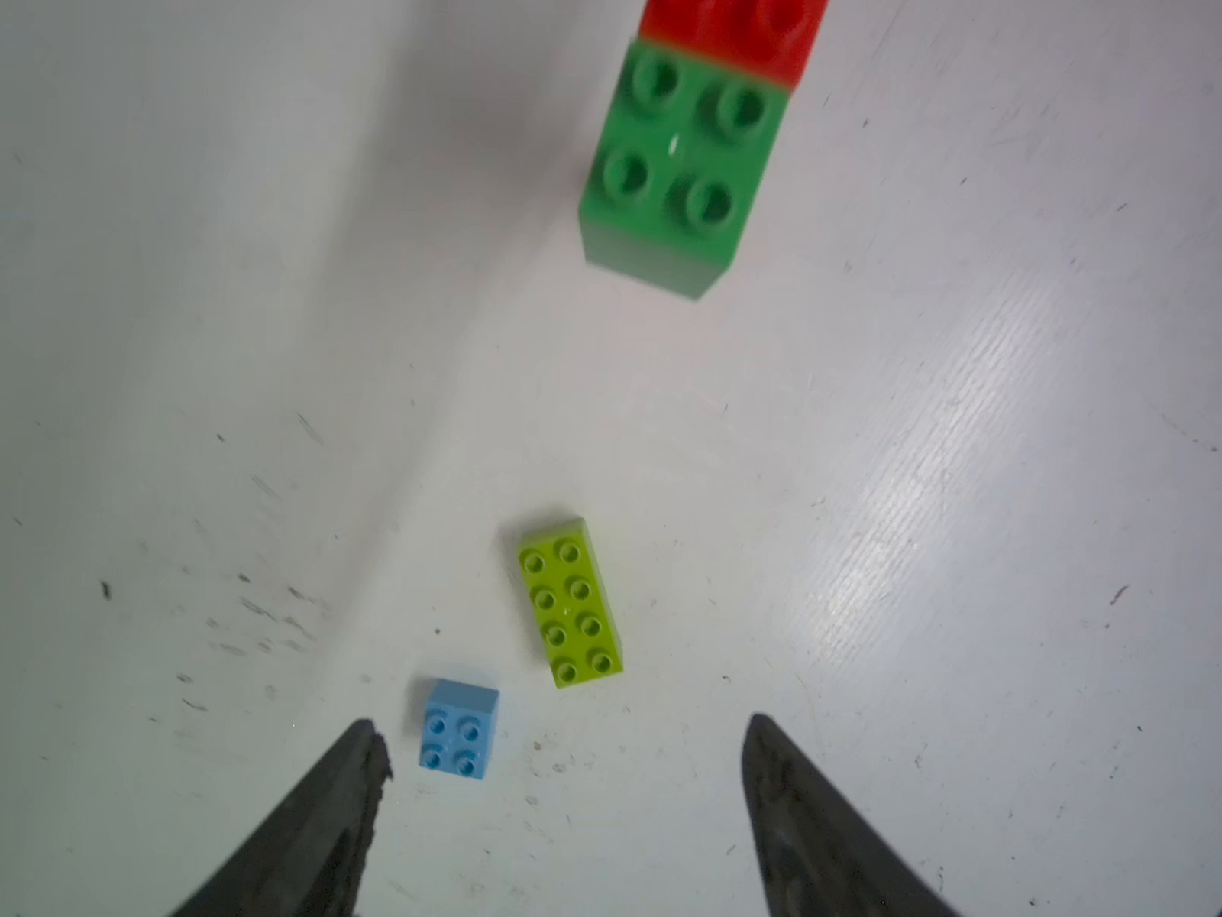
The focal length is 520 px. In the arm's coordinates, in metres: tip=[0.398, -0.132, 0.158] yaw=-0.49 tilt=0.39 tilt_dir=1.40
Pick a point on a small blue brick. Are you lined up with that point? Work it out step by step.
Small blue brick: at (458, 733)
Where the gripper would land: (605, 532)
Error right in the picture ≈ -0.066 m
Error up in the picture ≈ -0.085 m
Picture right, in the arm's axes = (cos(yaw), sin(yaw)) = (cos(-0.49), sin(-0.49)) = (0.882, -0.471)
Picture up, in the arm's axes = (-sin(yaw), cos(yaw)) = (0.471, 0.882)
Move = error right * picture right + error up * picture up = -0.066 * (0.882, -0.471) + (-0.085) * (0.471, 0.882) = (-0.098, -0.044) m
Target = tip + move = (0.398, -0.132) + (-0.098, -0.044) = (0.300, -0.176) m
Length of the move = sqrt((-0.098)^2 + (-0.044)^2) = 0.107 m
Lined up (within 0.02 m)? 0.107 >= 0.02, so no
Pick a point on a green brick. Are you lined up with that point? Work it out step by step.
Green brick: at (692, 122)
Where the gripper would land: (605, 532)
Error right in the picture ≈ 0.021 m
Error up in the picture ≈ 0.105 m
Picture right, in the arm's axes = (cos(yaw), sin(yaw)) = (cos(-0.49), sin(-0.49)) = (0.882, -0.471)
Picture up, in the arm's axes = (-sin(yaw), cos(yaw)) = (0.471, 0.882)
Move = error right * picture right + error up * picture up = 0.021 * (0.882, -0.471) + 0.105 * (0.471, 0.882) = (0.068, 0.083) m
Target = tip + move = (0.398, -0.132) + (0.068, 0.083) = (0.466, -0.049) m
Length of the move = sqrt(0.068^2 + 0.083^2) = 0.107 m
Lined up (within 0.02 m)? 0.107 >= 0.02, so no
